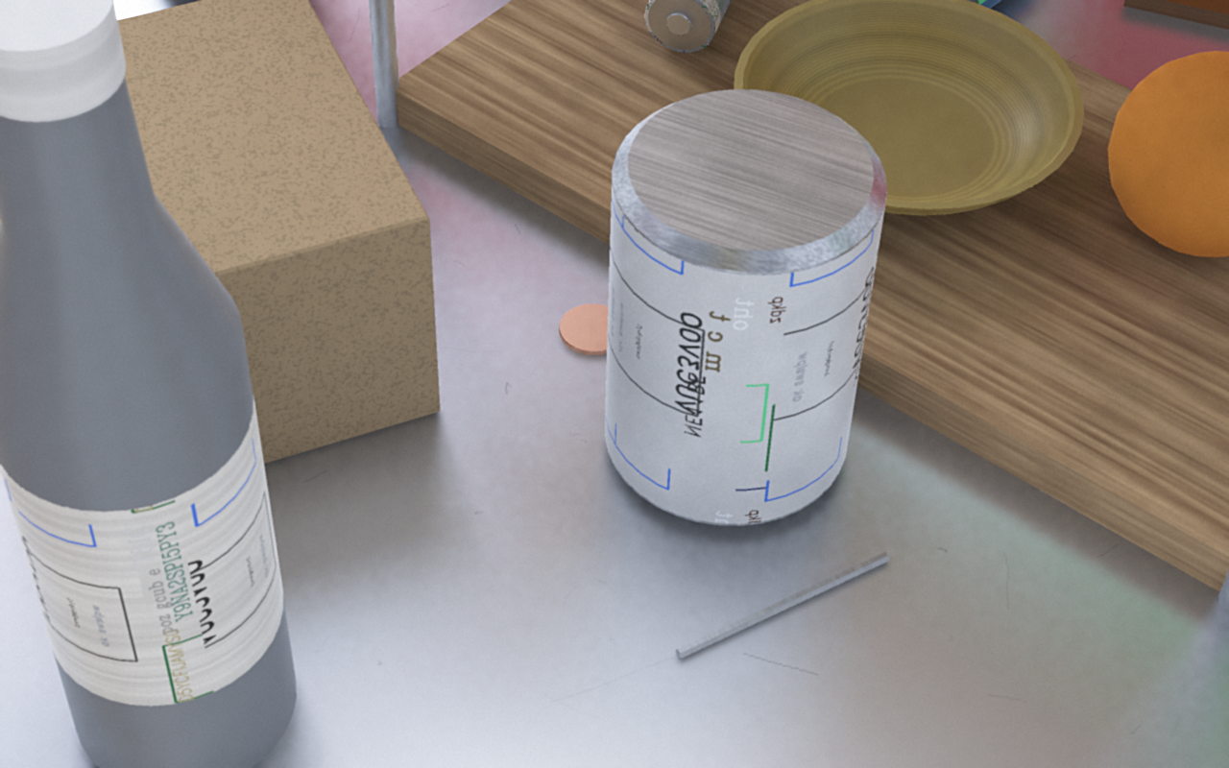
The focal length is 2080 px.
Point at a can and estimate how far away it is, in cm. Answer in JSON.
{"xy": [738, 302], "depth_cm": 54.1}
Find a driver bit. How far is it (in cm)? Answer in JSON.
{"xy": [782, 606], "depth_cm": 58.9}
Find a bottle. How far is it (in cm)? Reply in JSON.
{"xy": [128, 422], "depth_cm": 44.5}
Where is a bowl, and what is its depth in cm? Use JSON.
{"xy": [927, 93], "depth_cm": 72.4}
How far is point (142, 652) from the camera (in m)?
0.500
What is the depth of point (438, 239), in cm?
69.5
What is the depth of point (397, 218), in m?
0.581
